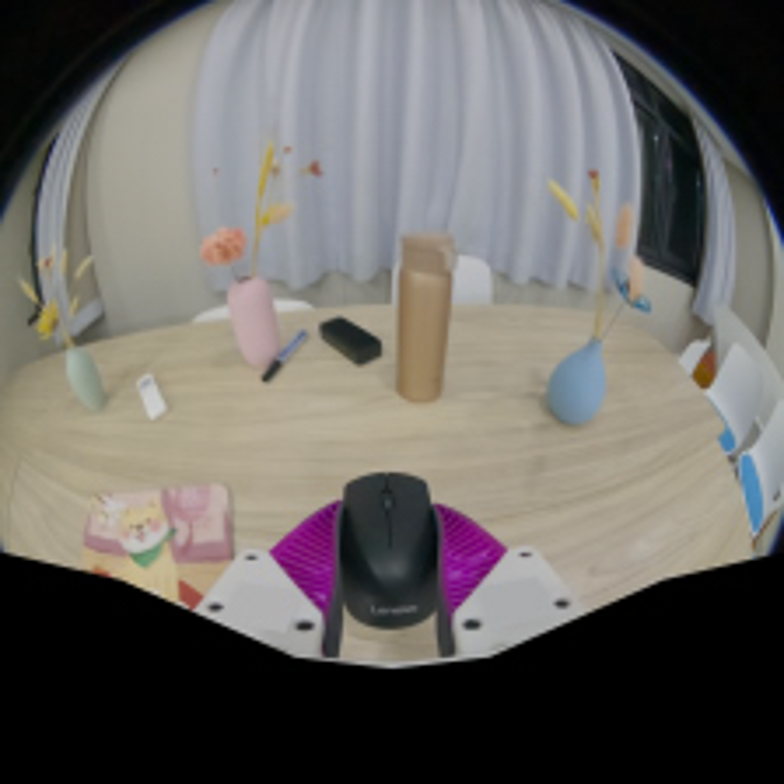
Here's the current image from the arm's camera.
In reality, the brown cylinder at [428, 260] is 5.2cm wide.
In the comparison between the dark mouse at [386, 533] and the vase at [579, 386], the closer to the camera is the dark mouse.
